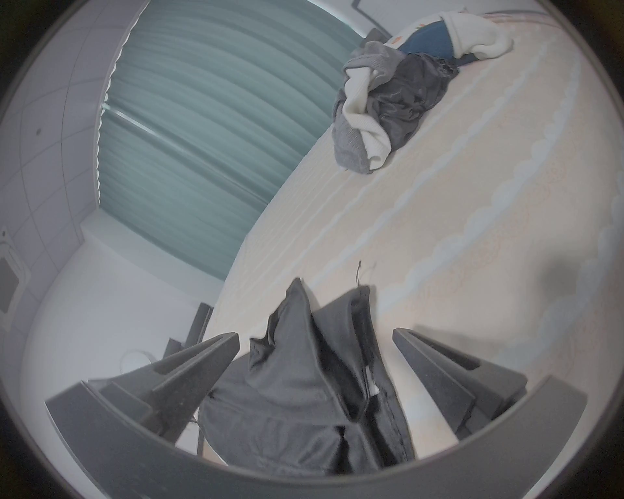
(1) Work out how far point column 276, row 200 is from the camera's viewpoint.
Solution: It's about 102.7 cm away.
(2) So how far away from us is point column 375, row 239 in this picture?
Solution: The depth is 16.6 cm.
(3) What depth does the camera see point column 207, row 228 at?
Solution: Maybe 176.8 cm.
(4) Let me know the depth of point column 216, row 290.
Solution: The camera is 226.1 cm from point column 216, row 290.
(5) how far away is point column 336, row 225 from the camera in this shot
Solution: I'd estimate 24.1 cm.
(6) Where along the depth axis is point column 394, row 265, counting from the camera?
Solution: The depth is 13.2 cm.
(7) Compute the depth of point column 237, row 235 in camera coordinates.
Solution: Point column 237, row 235 sits about 184.9 cm away.
